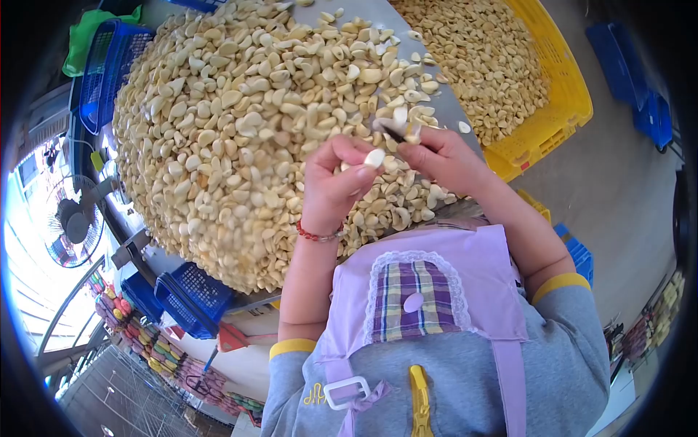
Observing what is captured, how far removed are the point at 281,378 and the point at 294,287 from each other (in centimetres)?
13.8

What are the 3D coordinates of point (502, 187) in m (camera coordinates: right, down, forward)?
(0.180, -0.040, 0.216)

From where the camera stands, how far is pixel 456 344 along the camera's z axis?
15.2 centimetres

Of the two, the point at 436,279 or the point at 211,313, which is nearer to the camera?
the point at 436,279

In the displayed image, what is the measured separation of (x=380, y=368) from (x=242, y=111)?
14.80 inches

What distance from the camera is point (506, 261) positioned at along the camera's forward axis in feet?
0.677

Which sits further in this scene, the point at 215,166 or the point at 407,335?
the point at 215,166

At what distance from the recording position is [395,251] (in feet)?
0.879

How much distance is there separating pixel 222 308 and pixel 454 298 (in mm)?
632

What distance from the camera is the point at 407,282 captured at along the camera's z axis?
206 millimetres

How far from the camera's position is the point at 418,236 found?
0.900 feet

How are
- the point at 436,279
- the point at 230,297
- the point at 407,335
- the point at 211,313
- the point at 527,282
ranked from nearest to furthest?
the point at 407,335 → the point at 436,279 → the point at 527,282 → the point at 211,313 → the point at 230,297

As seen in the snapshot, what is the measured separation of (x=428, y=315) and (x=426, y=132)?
180 mm

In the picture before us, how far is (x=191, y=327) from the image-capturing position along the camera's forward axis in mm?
634

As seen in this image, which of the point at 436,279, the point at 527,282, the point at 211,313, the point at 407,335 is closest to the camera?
the point at 407,335

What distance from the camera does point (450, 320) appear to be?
154 mm

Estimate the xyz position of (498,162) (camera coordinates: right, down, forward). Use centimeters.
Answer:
(34.1, -13.6, 41.8)

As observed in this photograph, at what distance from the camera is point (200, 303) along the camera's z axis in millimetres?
482

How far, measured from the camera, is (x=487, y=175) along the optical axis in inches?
8.40

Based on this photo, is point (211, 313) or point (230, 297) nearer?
point (211, 313)

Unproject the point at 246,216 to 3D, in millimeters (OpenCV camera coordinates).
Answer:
(-185, -9, 371)

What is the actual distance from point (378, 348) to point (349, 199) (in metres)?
0.160

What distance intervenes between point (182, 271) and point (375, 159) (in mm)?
612
